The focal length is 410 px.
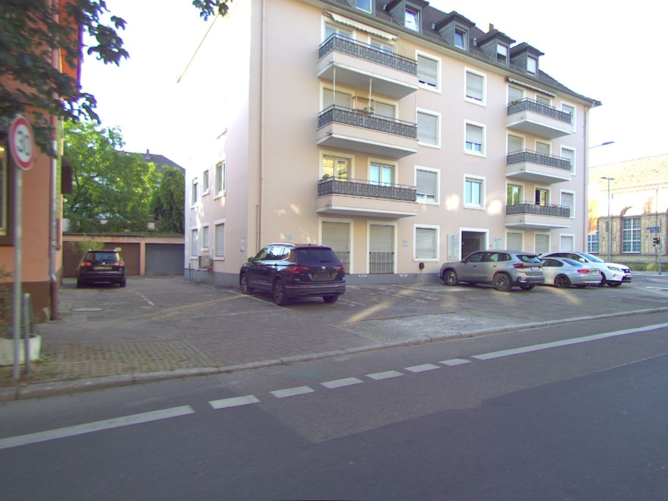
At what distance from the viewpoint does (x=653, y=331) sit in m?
8.58

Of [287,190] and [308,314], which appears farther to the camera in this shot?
[287,190]

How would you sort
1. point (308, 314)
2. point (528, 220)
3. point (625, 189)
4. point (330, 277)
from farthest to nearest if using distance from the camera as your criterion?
point (625, 189), point (528, 220), point (330, 277), point (308, 314)

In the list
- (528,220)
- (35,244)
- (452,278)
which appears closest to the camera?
(35,244)

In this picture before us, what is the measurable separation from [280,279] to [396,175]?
33.3ft

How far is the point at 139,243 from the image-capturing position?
2546 cm

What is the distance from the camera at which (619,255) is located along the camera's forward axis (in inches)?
2133

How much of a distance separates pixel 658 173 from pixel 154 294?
61.2 m

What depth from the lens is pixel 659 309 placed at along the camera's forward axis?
12.6 m

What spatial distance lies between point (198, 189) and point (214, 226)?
290 cm

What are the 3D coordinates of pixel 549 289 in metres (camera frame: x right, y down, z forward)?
(8.59, 1.48, 16.65)

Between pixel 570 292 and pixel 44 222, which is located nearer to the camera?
pixel 44 222

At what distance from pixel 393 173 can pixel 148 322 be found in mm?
13547

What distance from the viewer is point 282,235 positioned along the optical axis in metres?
16.0

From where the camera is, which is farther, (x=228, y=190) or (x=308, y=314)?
(x=228, y=190)

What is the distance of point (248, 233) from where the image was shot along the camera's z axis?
15.2 metres

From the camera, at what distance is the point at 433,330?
8.18 metres

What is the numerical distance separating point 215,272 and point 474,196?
617 inches

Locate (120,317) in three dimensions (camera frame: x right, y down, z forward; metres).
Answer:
(-4.42, 1.34, 8.35)

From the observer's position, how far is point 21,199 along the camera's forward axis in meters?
7.68

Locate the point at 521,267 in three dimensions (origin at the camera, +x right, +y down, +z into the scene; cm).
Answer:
(729, 65, 1626)

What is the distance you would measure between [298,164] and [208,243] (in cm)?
601

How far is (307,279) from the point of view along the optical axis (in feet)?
35.3
